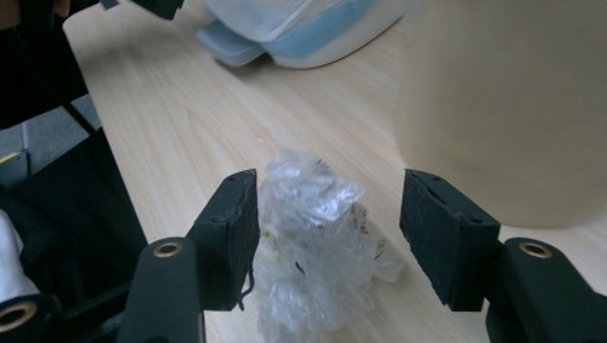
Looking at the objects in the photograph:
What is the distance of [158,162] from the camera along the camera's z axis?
0.230 m

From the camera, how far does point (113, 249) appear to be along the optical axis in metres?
0.272

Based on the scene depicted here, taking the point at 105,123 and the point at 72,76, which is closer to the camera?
the point at 105,123

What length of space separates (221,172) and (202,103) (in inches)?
3.11

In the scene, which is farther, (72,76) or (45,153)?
(45,153)

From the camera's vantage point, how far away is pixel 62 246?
0.261 m

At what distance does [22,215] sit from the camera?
0.934ft

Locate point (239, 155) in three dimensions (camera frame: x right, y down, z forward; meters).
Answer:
(-0.045, -0.011, 0.221)

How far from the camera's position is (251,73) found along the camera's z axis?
274 mm

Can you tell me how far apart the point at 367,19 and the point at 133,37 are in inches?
10.31

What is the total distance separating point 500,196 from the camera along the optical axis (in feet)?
0.484

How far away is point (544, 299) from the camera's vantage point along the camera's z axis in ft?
0.174

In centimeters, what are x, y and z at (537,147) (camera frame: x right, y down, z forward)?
(9.1, -0.9, 12.0)

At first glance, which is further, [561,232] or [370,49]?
[370,49]

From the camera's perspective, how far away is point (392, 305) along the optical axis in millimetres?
150

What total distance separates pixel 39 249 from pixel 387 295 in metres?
0.268

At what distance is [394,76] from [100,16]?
38.4 cm
